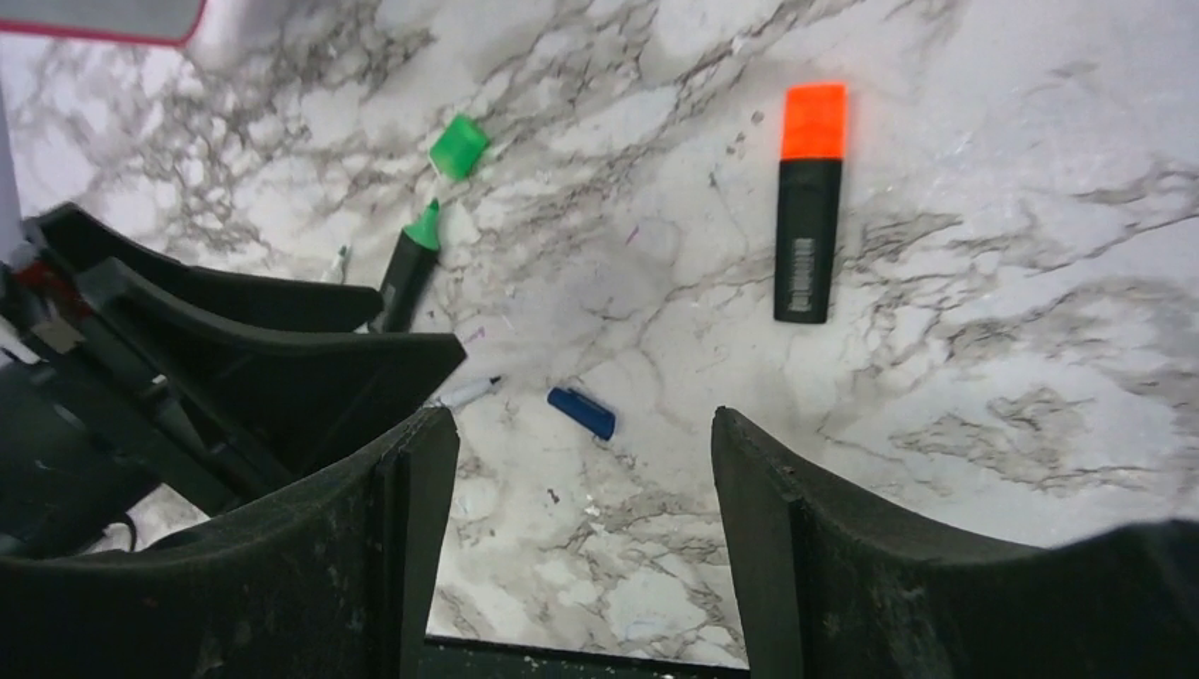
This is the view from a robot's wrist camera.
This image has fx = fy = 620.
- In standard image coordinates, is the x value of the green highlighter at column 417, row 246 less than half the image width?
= yes
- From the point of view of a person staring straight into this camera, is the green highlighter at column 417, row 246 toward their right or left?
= right
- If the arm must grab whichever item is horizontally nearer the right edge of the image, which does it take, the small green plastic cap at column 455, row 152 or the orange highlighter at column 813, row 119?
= the orange highlighter
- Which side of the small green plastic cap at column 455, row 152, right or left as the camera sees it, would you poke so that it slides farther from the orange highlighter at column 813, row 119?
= right
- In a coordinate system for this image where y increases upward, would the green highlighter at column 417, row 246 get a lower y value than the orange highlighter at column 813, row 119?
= yes
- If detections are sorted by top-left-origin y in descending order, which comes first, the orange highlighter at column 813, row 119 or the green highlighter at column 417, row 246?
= the green highlighter
